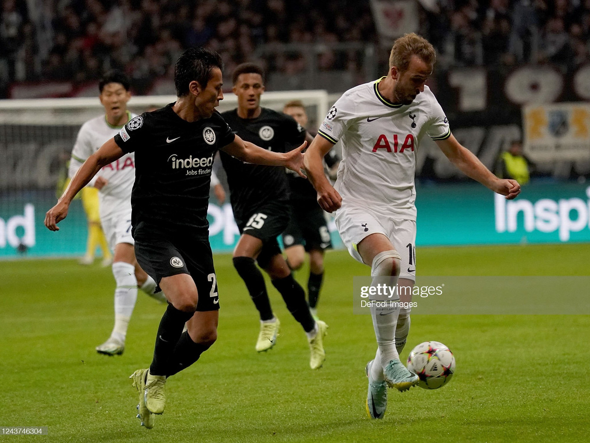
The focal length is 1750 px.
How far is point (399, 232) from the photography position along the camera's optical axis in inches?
425

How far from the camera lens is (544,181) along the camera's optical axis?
123 feet

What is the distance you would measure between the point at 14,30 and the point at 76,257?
7.79 meters

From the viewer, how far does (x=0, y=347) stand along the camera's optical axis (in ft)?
56.0

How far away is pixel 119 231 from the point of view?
16.0 metres

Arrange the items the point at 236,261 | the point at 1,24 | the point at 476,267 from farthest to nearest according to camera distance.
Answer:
1. the point at 1,24
2. the point at 476,267
3. the point at 236,261

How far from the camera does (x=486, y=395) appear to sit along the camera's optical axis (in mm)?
11486

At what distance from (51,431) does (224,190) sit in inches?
984

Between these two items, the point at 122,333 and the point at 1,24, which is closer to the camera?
the point at 122,333

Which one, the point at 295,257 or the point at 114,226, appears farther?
the point at 295,257

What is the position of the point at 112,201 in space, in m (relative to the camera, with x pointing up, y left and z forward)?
(0.19, 1.70, 16.28)

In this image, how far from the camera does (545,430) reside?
949 cm

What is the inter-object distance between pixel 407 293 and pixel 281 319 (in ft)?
31.7

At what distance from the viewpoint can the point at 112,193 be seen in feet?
53.4

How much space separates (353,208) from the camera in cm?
1089

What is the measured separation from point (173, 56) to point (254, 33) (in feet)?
15.2

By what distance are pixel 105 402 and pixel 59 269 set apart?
69.3 ft

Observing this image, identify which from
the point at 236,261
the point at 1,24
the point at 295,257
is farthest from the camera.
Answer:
the point at 1,24

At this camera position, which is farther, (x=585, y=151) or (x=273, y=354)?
(x=585, y=151)

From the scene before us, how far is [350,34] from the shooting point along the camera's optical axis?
152 feet

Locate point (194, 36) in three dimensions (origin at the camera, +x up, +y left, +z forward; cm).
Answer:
(463, 252, 4390)

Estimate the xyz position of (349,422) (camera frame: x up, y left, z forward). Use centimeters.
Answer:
(-118, -32, 1029)

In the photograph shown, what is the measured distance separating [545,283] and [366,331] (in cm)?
684
